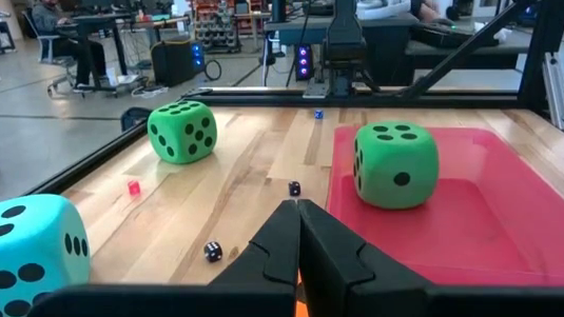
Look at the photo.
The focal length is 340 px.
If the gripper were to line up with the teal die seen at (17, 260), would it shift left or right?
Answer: left
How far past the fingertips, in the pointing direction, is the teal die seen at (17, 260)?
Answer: 106 mm
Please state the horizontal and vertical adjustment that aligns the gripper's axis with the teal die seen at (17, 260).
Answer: 191 mm to the left; 101 mm down
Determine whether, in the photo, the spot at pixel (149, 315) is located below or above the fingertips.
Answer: below
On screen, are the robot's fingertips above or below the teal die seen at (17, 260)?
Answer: above
